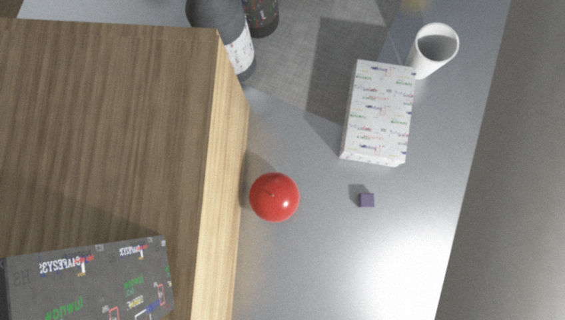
Prompt: Next: the box at x=378, y=113 or the point at x=84, y=244, which is closer to the camera?
Response: the point at x=84, y=244

Prompt: For the cube at x=366, y=200 and the point at x=183, y=181, whose distance to the camera is larger?
Response: the cube at x=366, y=200

Prompt: How far off is the cup at x=433, y=48 from whoever took this picture?
Response: approximately 64.6 cm

Prompt: distance from the cup at x=433, y=48 to the cube at x=366, y=200?
Response: approximately 28.0 cm

Prompt: Guess how far the point at x=197, y=203 is from the lens.
Response: approximately 38.5 cm

